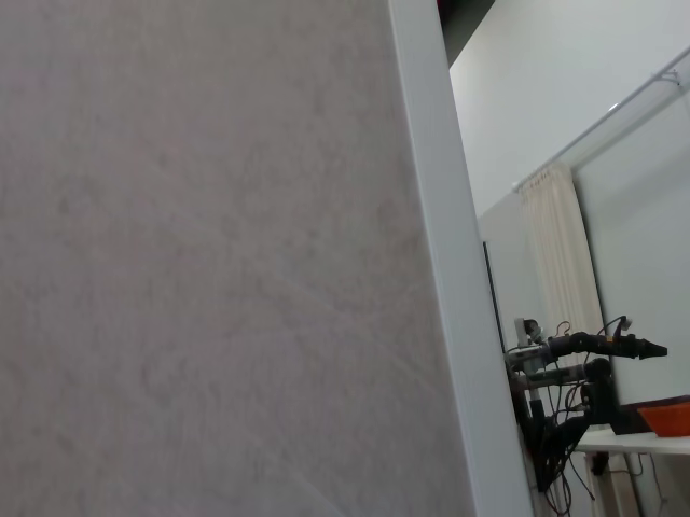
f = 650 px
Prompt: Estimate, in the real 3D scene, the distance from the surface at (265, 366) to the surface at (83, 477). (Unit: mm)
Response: Estimated: 184 mm.

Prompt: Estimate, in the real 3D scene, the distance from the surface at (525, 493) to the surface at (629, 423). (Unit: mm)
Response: Estimated: 1707 mm.

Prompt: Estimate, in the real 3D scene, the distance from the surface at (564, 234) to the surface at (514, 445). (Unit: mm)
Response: Estimated: 2063 mm.

